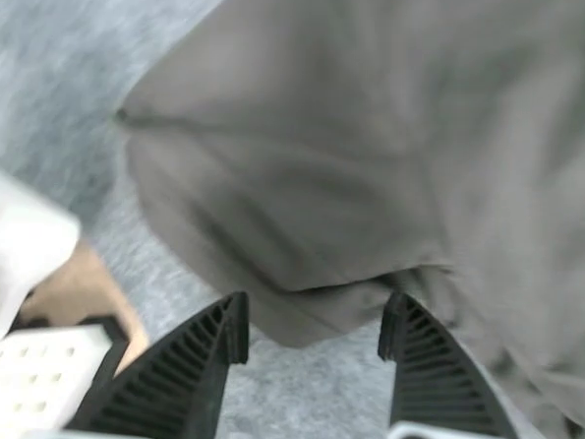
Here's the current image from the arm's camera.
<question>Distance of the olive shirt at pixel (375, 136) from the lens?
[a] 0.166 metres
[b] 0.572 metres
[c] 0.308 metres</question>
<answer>a</answer>
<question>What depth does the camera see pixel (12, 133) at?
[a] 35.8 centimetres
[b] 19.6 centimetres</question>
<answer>b</answer>
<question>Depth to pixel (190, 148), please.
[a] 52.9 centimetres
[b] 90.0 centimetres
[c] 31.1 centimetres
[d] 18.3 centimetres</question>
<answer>d</answer>
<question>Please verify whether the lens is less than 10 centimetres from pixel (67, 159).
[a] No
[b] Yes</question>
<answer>a</answer>
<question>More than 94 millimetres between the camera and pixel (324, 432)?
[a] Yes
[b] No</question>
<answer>a</answer>
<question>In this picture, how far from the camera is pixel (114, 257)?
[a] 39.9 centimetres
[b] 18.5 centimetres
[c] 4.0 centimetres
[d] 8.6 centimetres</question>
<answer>b</answer>
